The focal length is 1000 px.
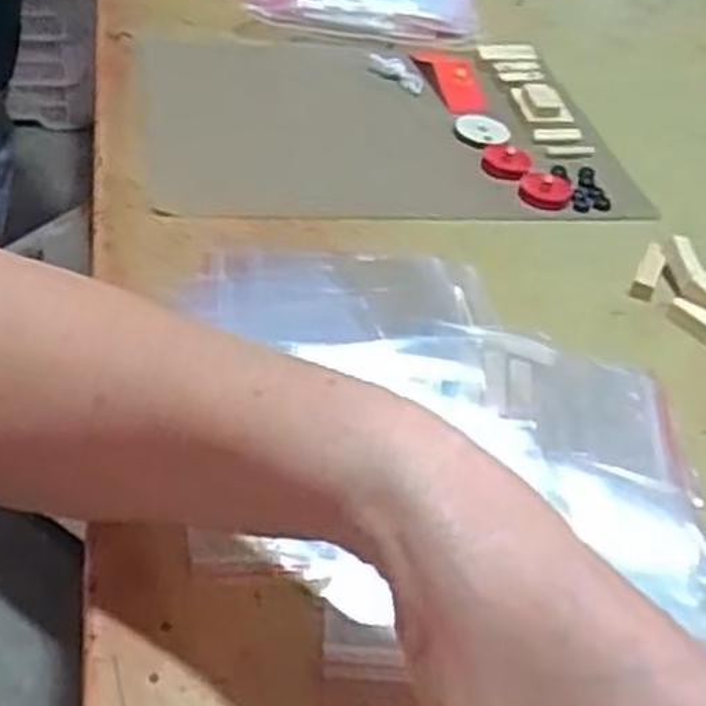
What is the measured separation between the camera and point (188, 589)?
35.8 cm

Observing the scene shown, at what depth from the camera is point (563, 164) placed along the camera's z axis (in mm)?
637

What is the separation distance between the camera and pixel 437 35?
75.3 centimetres

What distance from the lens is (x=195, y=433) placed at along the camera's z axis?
282 millimetres

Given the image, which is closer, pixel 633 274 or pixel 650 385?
pixel 650 385

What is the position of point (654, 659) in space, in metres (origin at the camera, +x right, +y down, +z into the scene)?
(0.069, 0.071, 0.247)

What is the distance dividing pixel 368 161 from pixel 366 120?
2.9 cm

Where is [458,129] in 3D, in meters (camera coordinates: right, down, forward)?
(0.069, -0.148, 0.657)

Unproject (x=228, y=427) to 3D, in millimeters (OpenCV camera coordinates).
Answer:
(-35, 20, 278)

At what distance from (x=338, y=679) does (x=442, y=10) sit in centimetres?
57.5

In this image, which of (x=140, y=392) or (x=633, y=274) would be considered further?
(x=633, y=274)

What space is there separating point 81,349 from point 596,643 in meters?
0.17

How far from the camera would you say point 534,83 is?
69.6cm

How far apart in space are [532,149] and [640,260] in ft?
0.46

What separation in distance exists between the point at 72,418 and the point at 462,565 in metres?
0.13

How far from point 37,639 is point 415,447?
107.0 cm

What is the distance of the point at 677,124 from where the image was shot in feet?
2.38

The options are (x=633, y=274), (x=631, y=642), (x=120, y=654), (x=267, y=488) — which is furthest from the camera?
(x=633, y=274)

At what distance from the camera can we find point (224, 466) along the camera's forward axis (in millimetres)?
282

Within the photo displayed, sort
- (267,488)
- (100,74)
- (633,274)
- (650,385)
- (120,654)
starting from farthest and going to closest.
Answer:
(100,74) > (633,274) > (650,385) > (120,654) > (267,488)

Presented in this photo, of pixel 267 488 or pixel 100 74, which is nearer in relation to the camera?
pixel 267 488

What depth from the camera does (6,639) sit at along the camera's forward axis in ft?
3.90

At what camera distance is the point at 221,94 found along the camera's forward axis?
28.20 inches
